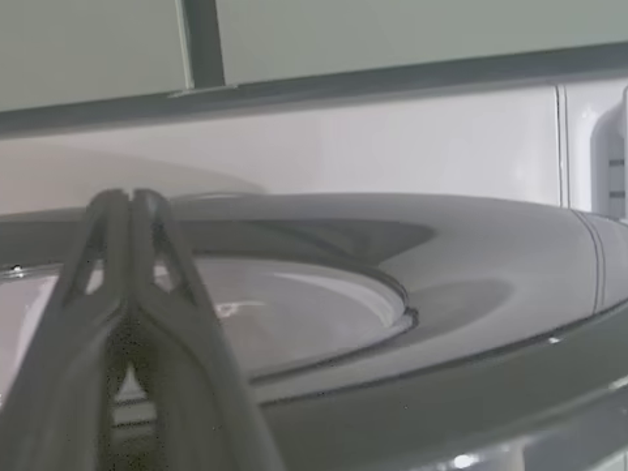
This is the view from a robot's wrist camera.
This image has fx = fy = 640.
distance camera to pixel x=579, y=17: 46 centimeters
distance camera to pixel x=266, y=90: 49 centimeters
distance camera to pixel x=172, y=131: 48 centimeters
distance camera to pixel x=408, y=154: 49 centimeters
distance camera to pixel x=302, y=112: 48 centimeters
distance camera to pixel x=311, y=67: 47 centimeters
